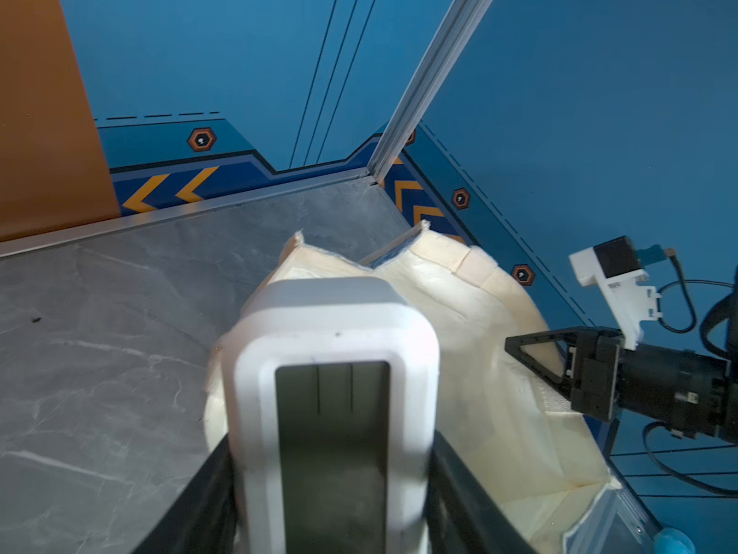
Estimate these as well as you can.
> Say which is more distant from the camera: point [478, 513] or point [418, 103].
point [418, 103]
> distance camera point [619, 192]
534 mm
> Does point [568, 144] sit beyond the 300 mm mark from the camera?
yes
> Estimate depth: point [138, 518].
317 mm
